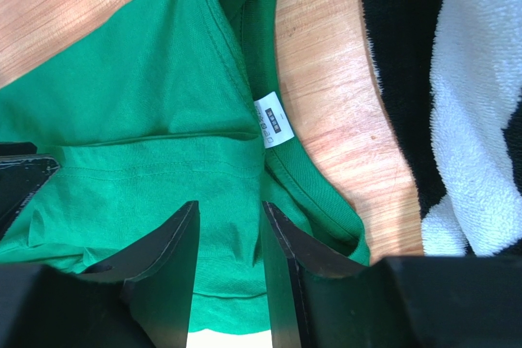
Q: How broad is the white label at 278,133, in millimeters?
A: Approximately 16 millimeters.
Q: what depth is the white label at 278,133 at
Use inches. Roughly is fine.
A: Approximately 7 inches.
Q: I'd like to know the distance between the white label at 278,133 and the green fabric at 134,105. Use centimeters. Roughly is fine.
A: Approximately 9 centimeters.
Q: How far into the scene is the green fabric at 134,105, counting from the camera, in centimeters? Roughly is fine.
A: Approximately 19 centimeters.
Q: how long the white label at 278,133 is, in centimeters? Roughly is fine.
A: Approximately 3 centimeters.
